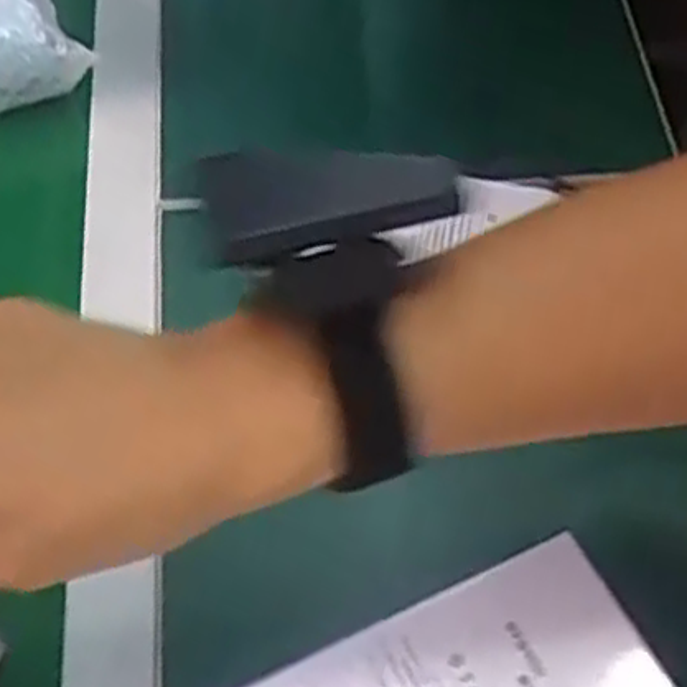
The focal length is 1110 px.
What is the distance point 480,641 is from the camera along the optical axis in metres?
0.413

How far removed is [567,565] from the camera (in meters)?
0.428

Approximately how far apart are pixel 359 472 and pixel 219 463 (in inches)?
1.52

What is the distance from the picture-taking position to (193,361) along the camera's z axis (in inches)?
11.73

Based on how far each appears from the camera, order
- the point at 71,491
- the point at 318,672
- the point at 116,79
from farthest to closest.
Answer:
the point at 116,79 > the point at 318,672 > the point at 71,491

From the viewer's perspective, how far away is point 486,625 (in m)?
0.416

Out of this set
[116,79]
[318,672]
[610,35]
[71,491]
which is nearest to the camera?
[71,491]

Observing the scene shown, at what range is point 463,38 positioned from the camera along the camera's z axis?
32.59 inches

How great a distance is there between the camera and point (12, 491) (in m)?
0.281

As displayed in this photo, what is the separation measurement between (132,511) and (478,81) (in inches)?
26.16

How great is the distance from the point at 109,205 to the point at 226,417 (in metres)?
0.341

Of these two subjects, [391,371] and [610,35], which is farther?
[610,35]

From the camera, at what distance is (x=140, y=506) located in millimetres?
289

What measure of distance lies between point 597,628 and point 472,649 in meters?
0.049

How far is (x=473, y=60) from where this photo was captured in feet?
2.795

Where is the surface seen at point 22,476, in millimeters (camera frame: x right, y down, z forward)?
(-82, 34, 281)

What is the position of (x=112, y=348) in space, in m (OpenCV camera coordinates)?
(-0.064, 0.001, 0.307)

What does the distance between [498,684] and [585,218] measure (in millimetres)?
189

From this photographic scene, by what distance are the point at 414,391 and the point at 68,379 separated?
93 millimetres

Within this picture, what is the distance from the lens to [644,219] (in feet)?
0.977

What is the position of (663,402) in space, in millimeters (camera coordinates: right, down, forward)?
(91, 17, 318)

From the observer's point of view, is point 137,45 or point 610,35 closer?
point 137,45
